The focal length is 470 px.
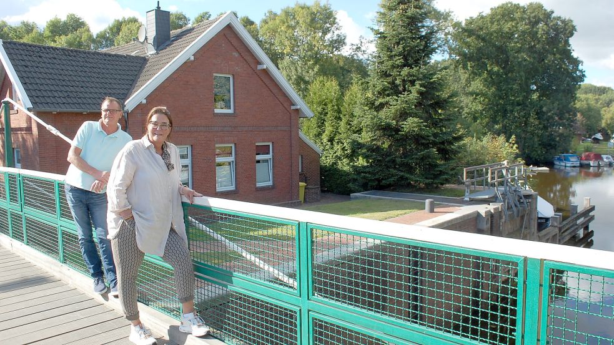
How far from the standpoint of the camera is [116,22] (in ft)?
203

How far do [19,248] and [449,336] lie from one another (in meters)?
6.64

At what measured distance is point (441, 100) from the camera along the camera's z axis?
20.2 metres

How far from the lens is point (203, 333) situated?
3754 mm

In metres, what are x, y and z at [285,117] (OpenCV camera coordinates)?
(-0.90, -2.33, 20.06)

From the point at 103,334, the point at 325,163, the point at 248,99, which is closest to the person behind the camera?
the point at 103,334

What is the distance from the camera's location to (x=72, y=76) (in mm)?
14797

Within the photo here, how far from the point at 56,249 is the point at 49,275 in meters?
0.39

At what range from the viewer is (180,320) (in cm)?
411

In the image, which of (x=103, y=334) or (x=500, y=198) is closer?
(x=103, y=334)

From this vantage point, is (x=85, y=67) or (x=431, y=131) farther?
(x=431, y=131)

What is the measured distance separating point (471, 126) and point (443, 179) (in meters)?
23.4

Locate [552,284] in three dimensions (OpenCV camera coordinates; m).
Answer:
(1.12, 0.51, 2.16)

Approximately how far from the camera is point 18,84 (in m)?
13.3

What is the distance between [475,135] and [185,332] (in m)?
35.7

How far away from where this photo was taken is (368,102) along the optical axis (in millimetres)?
21219

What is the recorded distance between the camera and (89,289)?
509cm

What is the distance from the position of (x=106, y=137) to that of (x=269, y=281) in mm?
2130

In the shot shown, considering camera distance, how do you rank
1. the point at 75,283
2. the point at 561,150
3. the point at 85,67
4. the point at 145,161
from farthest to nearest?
1. the point at 561,150
2. the point at 85,67
3. the point at 75,283
4. the point at 145,161

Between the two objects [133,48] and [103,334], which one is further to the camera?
[133,48]

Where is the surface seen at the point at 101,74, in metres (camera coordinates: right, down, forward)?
(-6.80, -3.25, 15.67)

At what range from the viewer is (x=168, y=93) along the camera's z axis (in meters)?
15.8

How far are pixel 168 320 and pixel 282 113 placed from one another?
16217 mm
